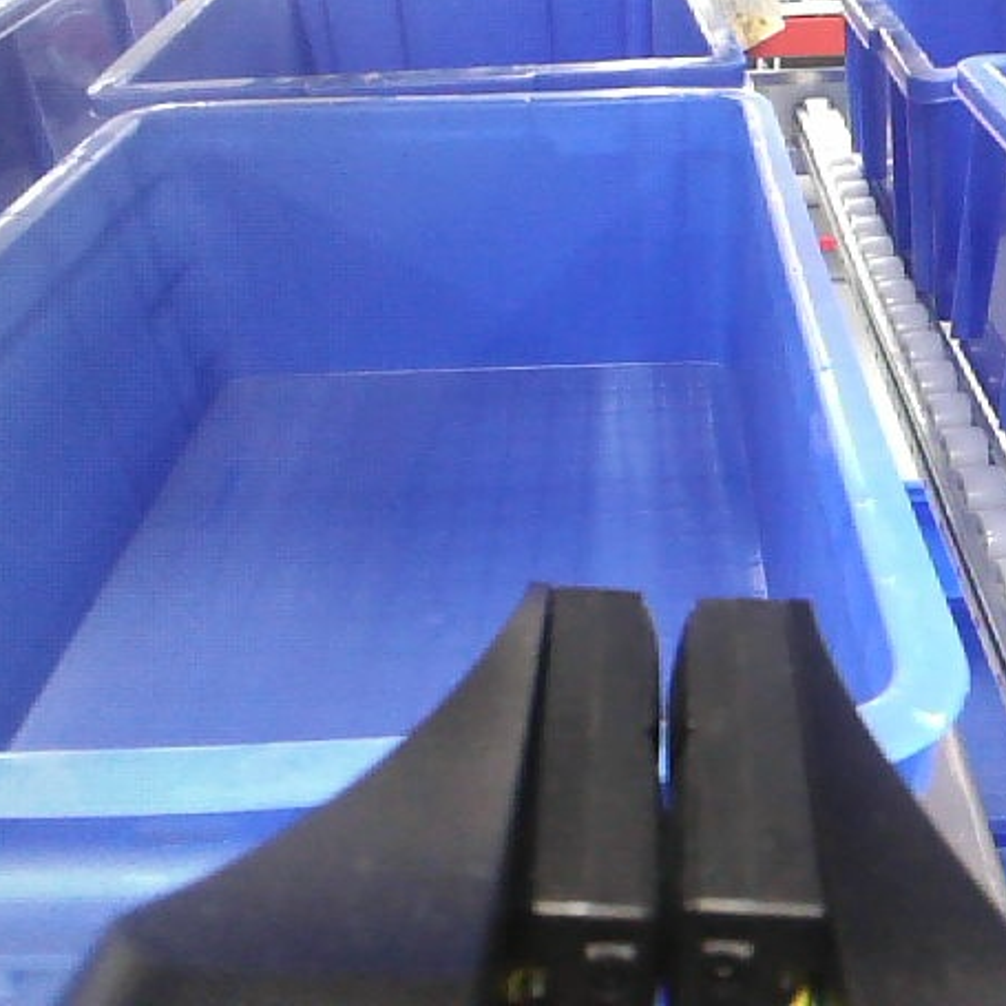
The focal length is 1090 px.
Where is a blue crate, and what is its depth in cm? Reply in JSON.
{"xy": [299, 21], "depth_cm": 90.0}
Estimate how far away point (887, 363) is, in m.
0.681
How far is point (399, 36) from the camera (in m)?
0.930
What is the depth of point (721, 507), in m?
0.511
